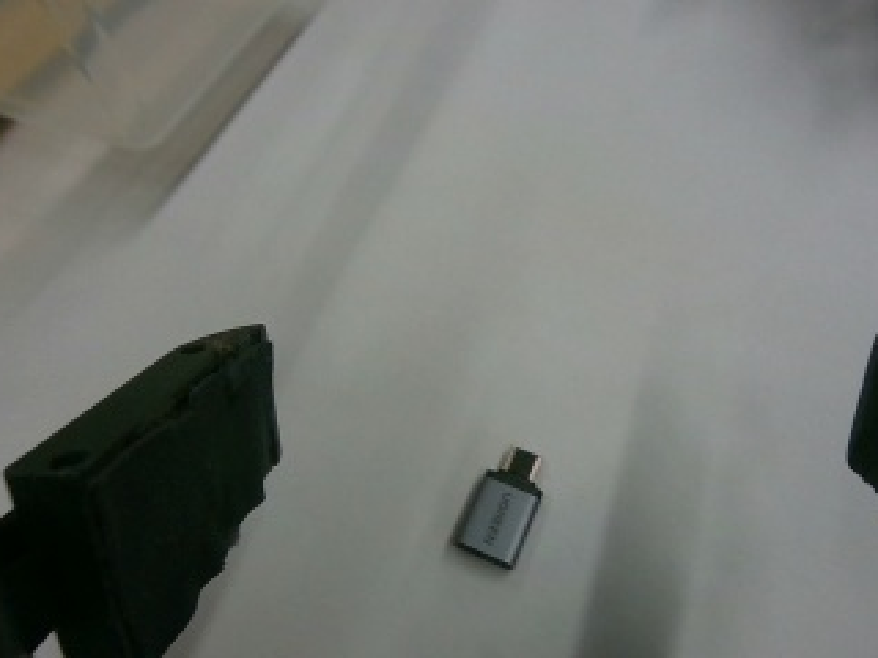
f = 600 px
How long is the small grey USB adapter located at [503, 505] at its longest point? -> 2.7 cm.
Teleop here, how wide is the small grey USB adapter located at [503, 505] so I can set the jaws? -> 1.5 cm.
